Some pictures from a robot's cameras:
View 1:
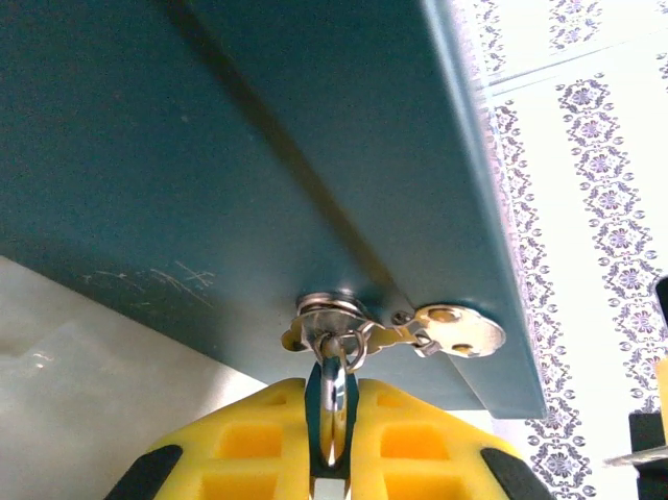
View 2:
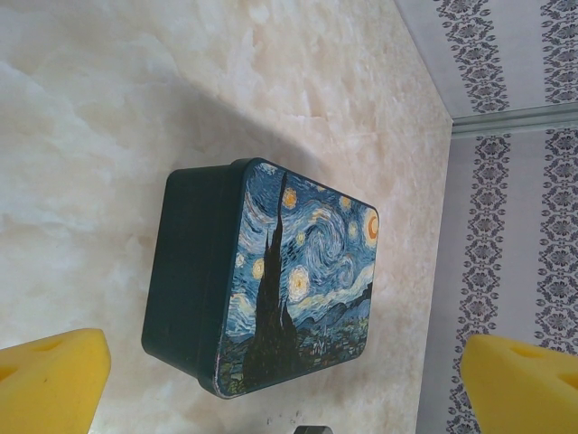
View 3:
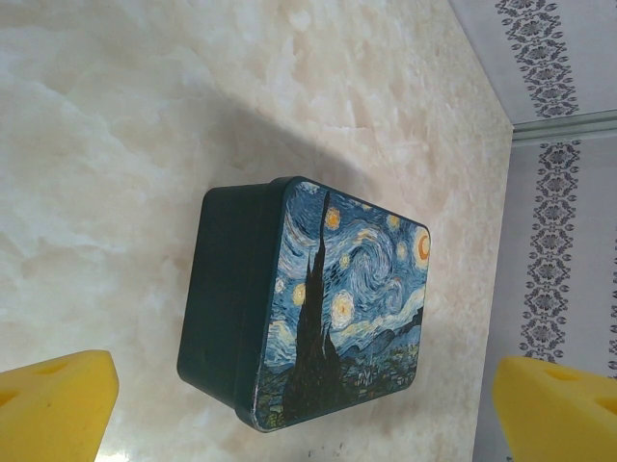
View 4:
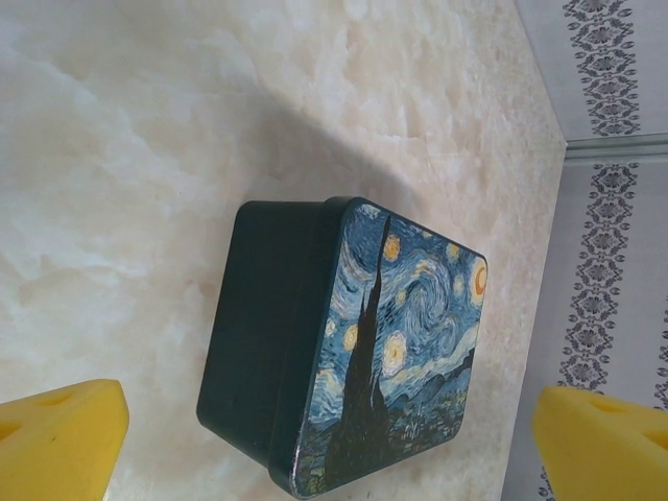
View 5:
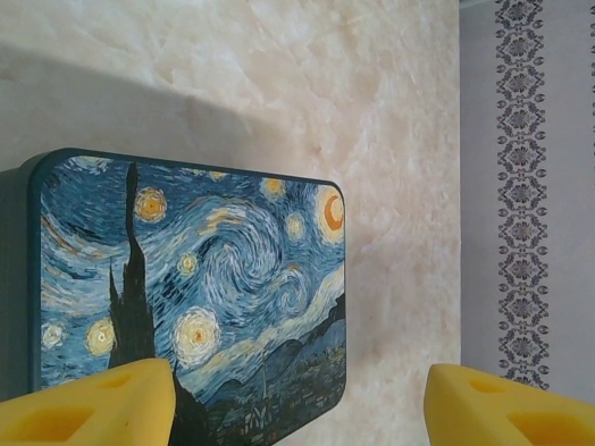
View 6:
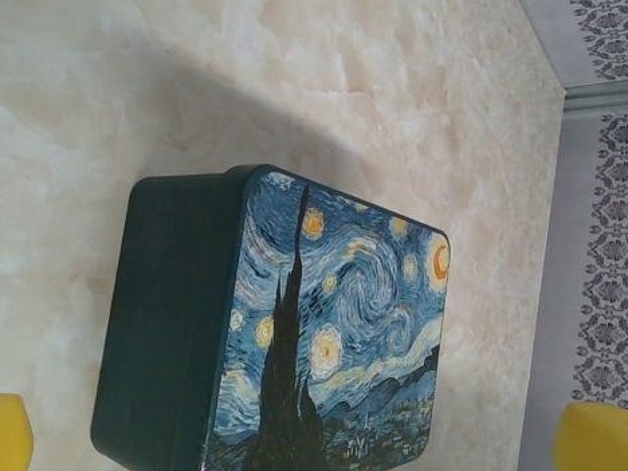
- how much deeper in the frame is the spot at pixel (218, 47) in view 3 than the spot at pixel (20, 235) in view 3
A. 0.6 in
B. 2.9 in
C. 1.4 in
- B. 2.9 in
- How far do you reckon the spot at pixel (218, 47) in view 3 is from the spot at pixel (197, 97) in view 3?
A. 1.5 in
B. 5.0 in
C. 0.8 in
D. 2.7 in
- A. 1.5 in
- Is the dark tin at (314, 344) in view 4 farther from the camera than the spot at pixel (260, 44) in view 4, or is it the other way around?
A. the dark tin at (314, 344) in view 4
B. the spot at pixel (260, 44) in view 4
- B. the spot at pixel (260, 44) in view 4
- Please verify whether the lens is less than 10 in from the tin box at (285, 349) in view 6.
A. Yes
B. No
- A. Yes
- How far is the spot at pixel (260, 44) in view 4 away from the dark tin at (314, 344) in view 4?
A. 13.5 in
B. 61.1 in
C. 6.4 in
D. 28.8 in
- C. 6.4 in
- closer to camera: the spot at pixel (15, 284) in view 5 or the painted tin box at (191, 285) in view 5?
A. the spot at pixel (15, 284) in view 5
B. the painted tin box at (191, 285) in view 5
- A. the spot at pixel (15, 284) in view 5
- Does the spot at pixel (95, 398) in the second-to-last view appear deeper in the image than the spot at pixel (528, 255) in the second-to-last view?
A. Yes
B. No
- B. No
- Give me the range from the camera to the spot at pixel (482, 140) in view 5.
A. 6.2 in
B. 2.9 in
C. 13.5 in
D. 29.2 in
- D. 29.2 in
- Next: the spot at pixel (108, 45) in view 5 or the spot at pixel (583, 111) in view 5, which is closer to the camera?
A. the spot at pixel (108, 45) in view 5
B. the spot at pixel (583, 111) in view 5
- A. the spot at pixel (108, 45) in view 5
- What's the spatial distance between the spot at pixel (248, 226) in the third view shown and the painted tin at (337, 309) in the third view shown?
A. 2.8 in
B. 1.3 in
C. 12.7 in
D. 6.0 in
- A. 2.8 in
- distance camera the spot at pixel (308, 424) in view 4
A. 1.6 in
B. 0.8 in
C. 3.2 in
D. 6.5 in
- D. 6.5 in
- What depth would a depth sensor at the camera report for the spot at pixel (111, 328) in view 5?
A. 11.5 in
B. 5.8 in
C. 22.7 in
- B. 5.8 in
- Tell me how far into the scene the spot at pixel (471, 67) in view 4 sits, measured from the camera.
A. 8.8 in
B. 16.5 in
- B. 16.5 in
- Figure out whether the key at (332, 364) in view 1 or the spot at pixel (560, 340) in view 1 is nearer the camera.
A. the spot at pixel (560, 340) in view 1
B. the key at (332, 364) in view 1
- B. the key at (332, 364) in view 1
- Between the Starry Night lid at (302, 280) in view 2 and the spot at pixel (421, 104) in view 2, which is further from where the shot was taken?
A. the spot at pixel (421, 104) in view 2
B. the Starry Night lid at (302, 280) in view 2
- A. the spot at pixel (421, 104) in view 2
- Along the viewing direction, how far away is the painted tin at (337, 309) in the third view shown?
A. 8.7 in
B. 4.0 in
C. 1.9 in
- A. 8.7 in
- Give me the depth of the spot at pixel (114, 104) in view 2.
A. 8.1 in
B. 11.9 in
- A. 8.1 in
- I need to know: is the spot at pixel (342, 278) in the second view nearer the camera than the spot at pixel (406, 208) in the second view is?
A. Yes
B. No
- A. Yes
